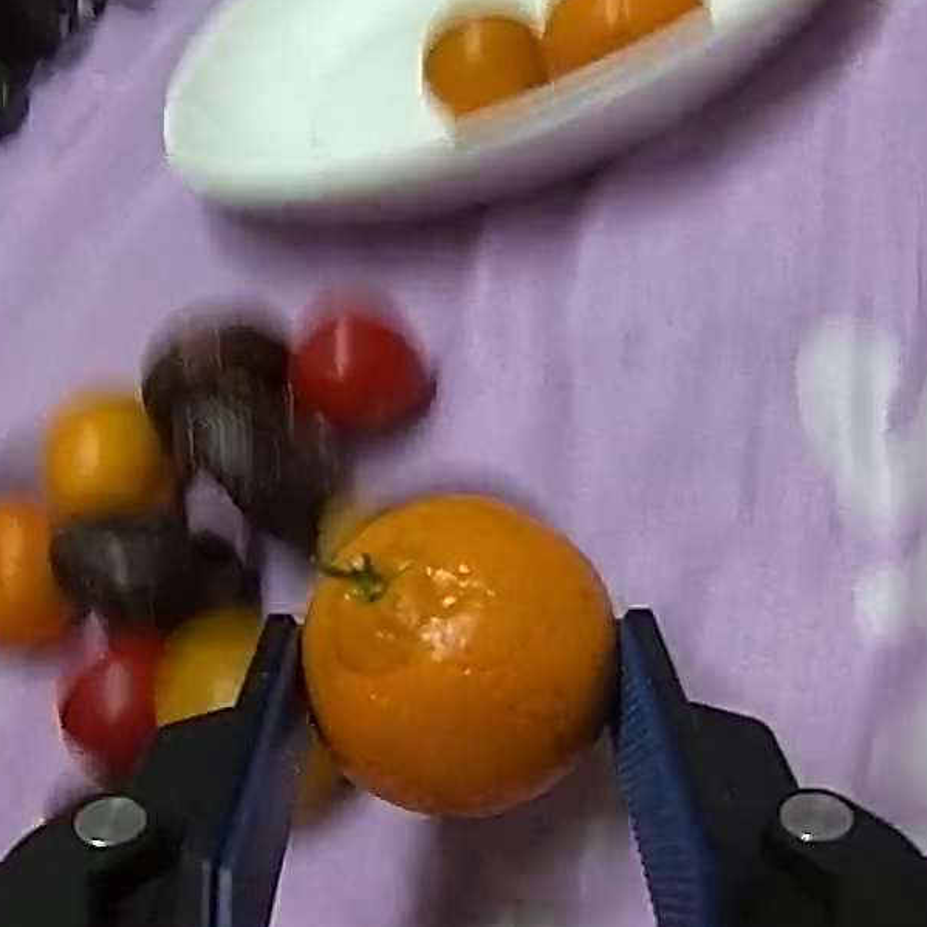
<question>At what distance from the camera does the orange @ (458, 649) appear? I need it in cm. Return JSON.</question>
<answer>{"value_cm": 10.3}</answer>
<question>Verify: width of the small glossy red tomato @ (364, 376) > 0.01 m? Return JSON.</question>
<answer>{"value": true}</answer>
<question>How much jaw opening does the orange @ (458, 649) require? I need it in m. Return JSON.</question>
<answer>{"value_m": 0.037}</answer>
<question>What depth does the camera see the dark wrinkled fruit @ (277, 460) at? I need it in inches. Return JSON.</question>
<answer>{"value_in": 7.5}</answer>
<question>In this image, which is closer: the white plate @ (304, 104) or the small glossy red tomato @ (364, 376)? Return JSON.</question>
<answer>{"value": "small glossy red tomato"}</answer>
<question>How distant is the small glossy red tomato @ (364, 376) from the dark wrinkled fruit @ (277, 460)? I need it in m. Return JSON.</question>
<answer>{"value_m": 0.028}</answer>
